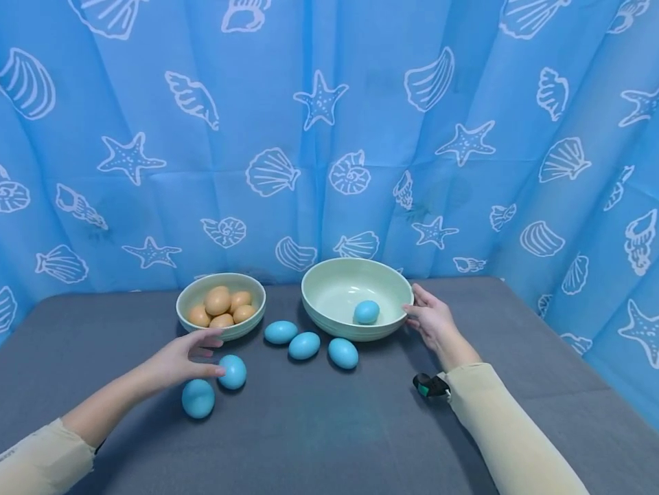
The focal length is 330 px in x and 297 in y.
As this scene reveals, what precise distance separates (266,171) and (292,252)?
0.191 m

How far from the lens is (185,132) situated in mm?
503

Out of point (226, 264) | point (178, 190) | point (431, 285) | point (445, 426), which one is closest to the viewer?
point (445, 426)

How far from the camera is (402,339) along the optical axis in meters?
0.611

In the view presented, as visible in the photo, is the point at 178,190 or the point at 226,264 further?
the point at 226,264

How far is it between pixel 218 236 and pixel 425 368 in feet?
1.503

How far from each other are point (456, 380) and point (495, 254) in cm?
48.9

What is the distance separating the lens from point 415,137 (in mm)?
551

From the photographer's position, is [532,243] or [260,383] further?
[532,243]

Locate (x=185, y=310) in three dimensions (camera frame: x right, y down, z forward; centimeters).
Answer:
(-25.5, 12.3, 56.5)

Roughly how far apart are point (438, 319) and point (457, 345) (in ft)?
0.165

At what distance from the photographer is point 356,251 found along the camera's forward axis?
68.6 cm

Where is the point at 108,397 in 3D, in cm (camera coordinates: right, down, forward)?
(-23.0, 17.3, 32.6)

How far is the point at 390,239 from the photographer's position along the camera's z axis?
2.351 ft

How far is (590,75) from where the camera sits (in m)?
0.557

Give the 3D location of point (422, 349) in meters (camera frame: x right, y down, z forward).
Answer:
(0.166, 0.201, 0.595)

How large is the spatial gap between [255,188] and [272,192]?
34 mm

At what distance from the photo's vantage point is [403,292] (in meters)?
0.638

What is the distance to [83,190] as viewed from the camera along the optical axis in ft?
1.762

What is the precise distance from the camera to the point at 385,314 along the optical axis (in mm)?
642

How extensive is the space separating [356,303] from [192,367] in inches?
13.30

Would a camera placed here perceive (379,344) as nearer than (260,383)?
No

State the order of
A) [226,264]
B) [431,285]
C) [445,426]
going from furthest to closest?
[431,285] > [226,264] > [445,426]
